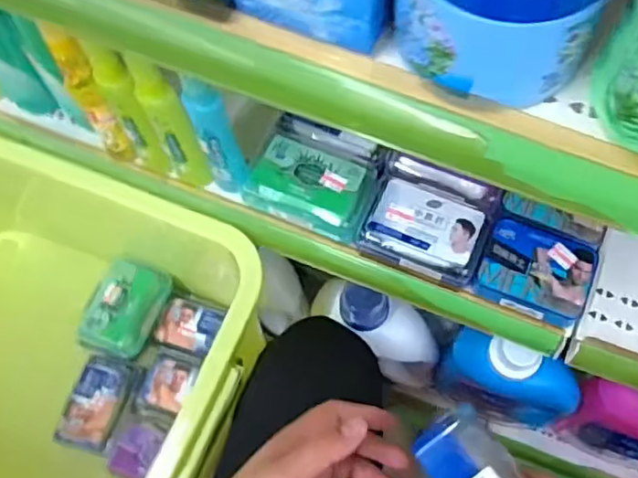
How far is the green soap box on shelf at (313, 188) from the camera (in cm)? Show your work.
Edges: (254, 163), (367, 211)
Physical size ≈ 11.7 cm
Size in pixels = √((367 − 254)² + (211 − 163)²) = 123 px
Focal length ≈ 610 px
Depth = focal length × physical size ÷ size in pixels = 610 × 11.7 ÷ 123 = 58.0 cm
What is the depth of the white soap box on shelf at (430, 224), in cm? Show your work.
Edges: (368, 216), (479, 254)
Physical size ≈ 11.0 cm
Size in pixels = √((479 − 368)² + (254 − 216)²) = 117 px
Depth = focal length × physical size ÷ size in pixels = 610 × 11.0 ÷ 117 = 57.4 cm
